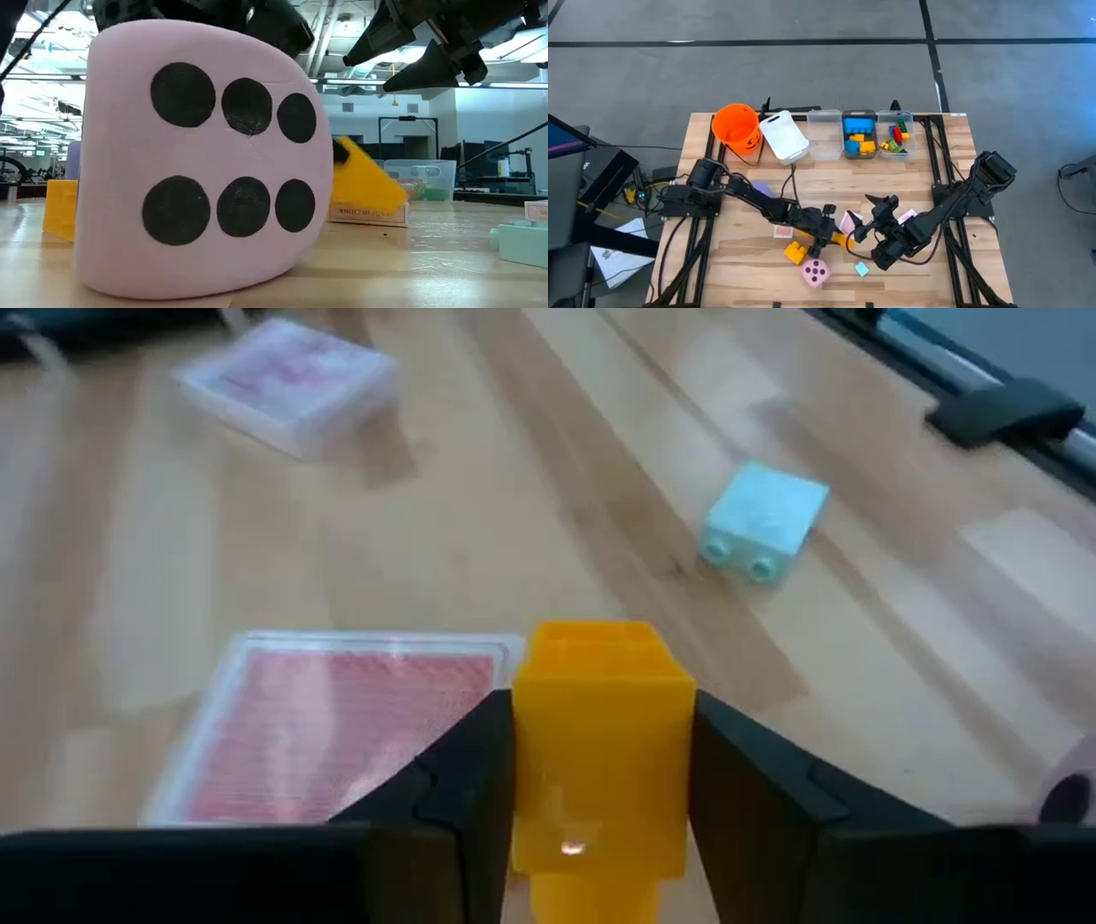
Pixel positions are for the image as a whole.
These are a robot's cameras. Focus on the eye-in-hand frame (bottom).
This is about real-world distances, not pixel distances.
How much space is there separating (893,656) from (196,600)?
24.1 cm

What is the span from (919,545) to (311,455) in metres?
0.25

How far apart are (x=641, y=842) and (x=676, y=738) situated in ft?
0.06

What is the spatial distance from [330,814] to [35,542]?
0.21 meters

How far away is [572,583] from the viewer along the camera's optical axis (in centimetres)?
19.7

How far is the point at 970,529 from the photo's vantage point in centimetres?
20.0

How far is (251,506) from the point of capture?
23.7cm

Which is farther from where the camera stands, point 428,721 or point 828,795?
point 428,721

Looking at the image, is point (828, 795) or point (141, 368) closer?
point (828, 795)

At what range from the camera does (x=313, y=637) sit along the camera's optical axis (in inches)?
6.58

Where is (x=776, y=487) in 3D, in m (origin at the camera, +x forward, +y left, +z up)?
(0.199, -0.081, 0.048)

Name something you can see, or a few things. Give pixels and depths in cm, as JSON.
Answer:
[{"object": "pale teal brick", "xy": [765, 520], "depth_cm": 19.0}, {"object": "yellow brick", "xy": [596, 757], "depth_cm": 9.2}, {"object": "red-patterned card", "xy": [334, 727], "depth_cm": 14.9}]

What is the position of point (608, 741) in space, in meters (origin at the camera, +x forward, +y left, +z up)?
(0.092, -0.009, -0.020)

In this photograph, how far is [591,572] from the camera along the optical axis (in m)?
0.20

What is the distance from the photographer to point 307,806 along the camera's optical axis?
0.14 meters

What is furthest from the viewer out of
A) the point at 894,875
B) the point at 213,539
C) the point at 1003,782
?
the point at 213,539

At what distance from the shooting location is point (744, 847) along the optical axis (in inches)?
2.96

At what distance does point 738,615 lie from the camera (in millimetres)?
184
